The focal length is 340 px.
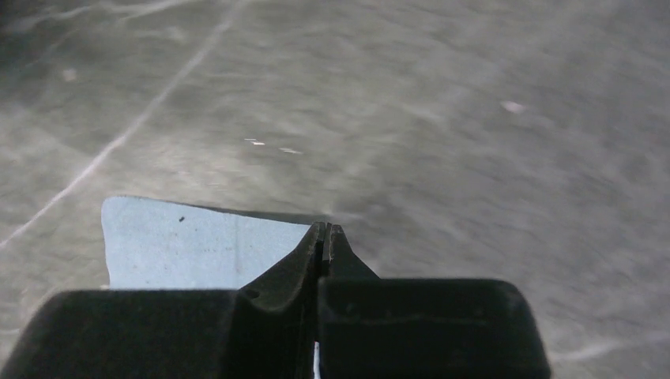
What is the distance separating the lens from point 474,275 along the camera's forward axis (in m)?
0.163

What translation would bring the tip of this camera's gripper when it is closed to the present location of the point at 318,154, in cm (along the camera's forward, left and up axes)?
(0.2, 0.5, 3.3)

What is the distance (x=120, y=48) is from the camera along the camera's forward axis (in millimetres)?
145

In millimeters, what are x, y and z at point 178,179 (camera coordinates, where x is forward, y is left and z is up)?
(161, 76, 4)

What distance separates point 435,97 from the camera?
141 mm

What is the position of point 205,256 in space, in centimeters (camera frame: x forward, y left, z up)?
(17.1, 6.8, -3.4)

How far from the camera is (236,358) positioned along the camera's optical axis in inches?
1.34

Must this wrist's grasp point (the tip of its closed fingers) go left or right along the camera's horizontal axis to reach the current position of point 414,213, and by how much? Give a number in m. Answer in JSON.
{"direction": "right", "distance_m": 0.039}

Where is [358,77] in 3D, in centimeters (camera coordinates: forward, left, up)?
(14.1, -0.7, 4.5)

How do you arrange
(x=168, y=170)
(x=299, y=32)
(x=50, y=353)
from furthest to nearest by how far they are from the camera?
(x=168, y=170) → (x=299, y=32) → (x=50, y=353)

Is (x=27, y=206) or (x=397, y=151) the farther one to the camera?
(x=27, y=206)

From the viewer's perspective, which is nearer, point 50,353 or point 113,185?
point 50,353

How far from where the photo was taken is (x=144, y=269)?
0.177m

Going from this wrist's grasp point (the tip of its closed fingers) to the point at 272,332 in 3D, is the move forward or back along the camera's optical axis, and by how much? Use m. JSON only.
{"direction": "back", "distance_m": 0.102}

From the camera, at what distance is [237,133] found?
0.498 ft

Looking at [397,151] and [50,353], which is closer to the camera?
[50,353]

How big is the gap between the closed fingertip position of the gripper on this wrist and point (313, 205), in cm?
1.6

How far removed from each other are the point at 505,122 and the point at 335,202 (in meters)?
0.080

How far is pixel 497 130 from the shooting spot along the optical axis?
143 mm

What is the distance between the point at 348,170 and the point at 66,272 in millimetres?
161

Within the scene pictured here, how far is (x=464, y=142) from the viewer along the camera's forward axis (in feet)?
0.477

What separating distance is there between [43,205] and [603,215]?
0.266 meters

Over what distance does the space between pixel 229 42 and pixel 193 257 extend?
104mm

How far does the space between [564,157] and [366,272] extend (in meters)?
0.109

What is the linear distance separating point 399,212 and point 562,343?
0.108 m

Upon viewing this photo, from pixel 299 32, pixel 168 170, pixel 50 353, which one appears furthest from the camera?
pixel 168 170

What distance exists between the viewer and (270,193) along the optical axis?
0.521ft
